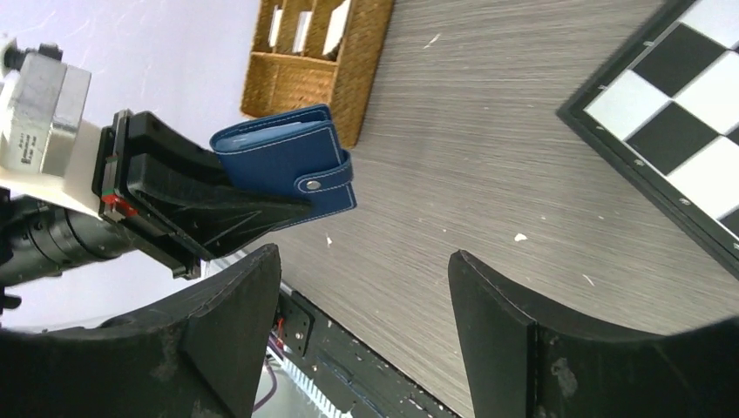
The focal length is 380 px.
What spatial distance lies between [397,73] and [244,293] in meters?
0.410

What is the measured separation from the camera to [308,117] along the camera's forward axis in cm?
23.6

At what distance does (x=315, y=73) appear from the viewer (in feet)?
1.915

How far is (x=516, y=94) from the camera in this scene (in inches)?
13.84

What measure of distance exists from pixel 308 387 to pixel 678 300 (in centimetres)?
47.2

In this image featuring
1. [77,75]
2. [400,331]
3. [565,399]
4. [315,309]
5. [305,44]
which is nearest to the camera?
[565,399]

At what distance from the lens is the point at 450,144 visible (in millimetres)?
401

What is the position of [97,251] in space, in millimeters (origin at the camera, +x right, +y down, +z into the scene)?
(-174, 26, 236)

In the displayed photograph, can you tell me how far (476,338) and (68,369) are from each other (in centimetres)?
9.4

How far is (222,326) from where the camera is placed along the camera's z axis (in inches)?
3.55

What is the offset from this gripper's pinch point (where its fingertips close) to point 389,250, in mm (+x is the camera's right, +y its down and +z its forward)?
(25, 31, 308)

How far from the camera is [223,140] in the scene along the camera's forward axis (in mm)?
229

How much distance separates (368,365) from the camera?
474mm

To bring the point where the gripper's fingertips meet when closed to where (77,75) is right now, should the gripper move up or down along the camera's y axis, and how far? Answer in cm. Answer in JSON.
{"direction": "up", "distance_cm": 8.0}

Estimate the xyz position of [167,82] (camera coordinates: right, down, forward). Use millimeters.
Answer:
(-378, -238, 693)

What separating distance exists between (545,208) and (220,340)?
306 mm

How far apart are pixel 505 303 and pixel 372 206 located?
0.396 metres

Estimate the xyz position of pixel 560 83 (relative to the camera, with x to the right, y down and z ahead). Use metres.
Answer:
(0.163, -0.110, 0.323)

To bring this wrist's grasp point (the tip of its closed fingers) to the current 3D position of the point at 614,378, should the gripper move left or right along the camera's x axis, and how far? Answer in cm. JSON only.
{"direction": "right", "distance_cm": 3.7}

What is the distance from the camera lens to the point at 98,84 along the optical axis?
2.056 ft

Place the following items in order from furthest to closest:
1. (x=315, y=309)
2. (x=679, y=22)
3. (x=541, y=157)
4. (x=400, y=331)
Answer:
(x=315, y=309), (x=400, y=331), (x=541, y=157), (x=679, y=22)

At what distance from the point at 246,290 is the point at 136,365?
1.91 inches

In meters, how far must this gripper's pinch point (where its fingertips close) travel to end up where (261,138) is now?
0.114

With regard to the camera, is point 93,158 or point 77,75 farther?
point 93,158

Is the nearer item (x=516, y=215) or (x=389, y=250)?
(x=516, y=215)

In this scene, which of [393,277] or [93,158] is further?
[393,277]

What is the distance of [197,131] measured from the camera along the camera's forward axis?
2.472 ft
